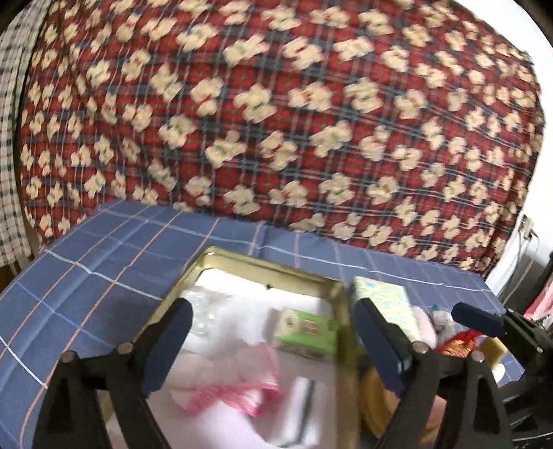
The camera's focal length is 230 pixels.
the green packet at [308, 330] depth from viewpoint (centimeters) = 22
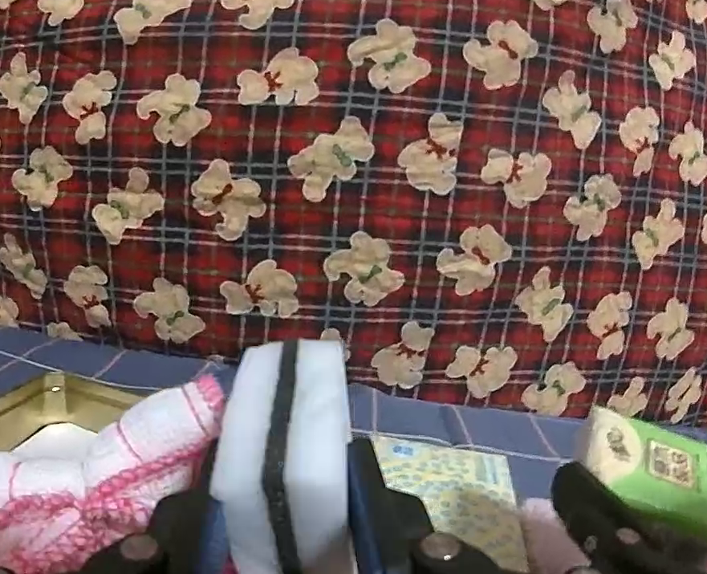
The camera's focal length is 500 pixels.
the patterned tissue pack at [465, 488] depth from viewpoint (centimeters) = 23
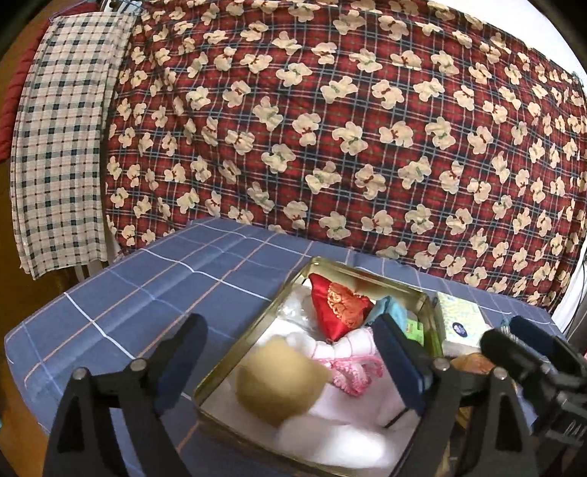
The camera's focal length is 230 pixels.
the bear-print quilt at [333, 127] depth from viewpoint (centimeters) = 45
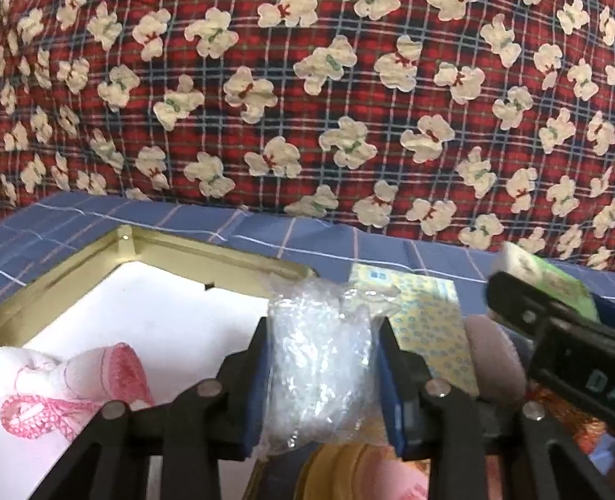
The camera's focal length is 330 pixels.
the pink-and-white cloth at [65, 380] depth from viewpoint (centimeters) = 12
